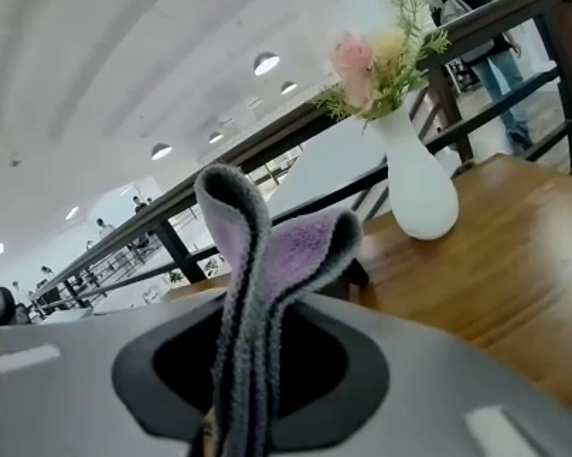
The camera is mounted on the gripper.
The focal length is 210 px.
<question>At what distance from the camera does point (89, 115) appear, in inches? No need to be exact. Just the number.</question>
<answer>119</answer>
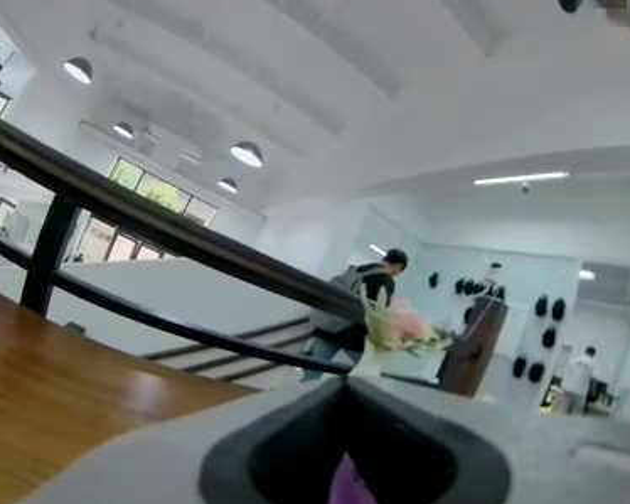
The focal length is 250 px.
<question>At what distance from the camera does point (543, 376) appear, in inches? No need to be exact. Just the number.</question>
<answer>82</answer>
